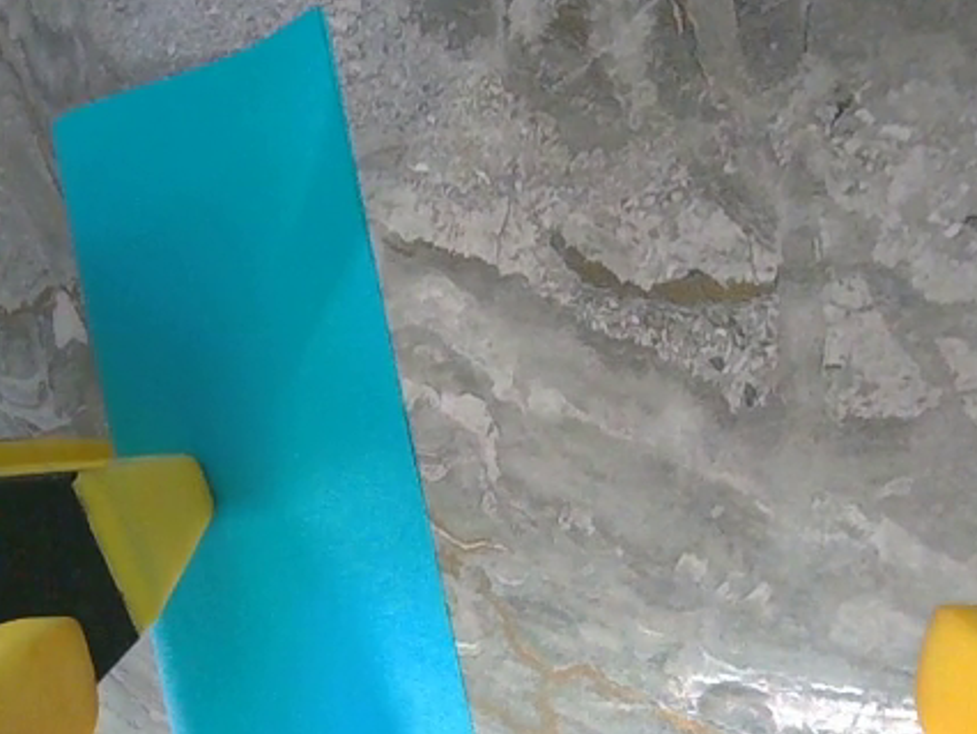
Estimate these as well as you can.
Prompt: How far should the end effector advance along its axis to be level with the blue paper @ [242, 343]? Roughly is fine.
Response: About 12 centimetres.

